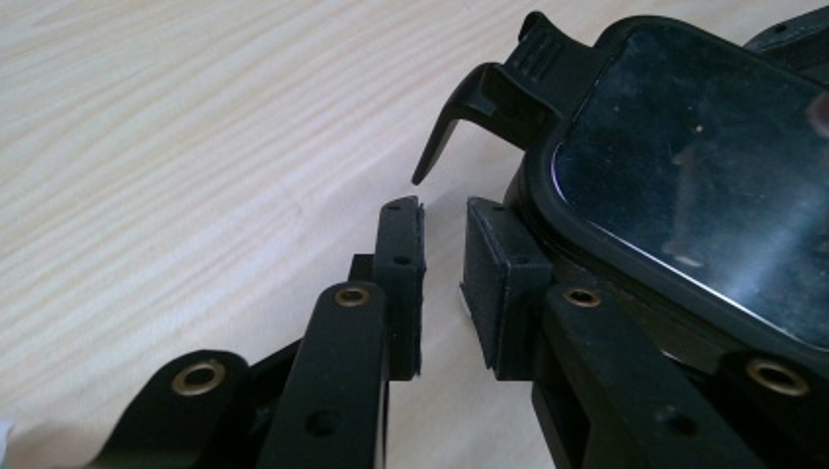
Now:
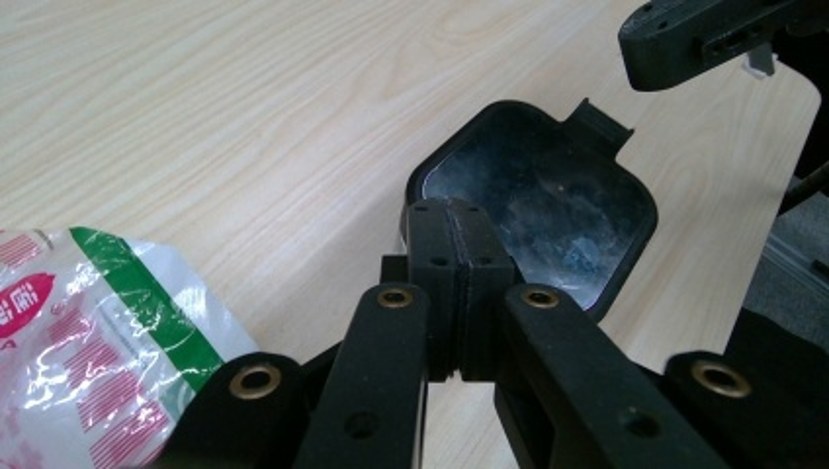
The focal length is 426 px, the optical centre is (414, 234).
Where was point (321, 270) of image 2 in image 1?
hidden
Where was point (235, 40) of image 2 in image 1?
[290, 61]
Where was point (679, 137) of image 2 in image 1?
out of view
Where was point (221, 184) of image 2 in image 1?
[238, 288]
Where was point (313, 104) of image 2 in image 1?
[381, 167]
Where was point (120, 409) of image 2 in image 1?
out of view
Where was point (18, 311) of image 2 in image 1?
out of view
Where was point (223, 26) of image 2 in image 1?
[278, 40]
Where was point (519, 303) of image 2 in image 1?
on the gripper
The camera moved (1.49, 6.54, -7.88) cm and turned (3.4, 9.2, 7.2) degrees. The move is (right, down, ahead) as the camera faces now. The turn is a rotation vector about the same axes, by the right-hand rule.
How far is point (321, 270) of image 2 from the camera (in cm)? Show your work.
Match in image 1: hidden, so can't triangulate
Depth by eye ~ 21.0 cm
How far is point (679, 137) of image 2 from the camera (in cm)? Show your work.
Match in image 1: out of view, so can't triangulate
Depth by eye ~ 30.4 cm
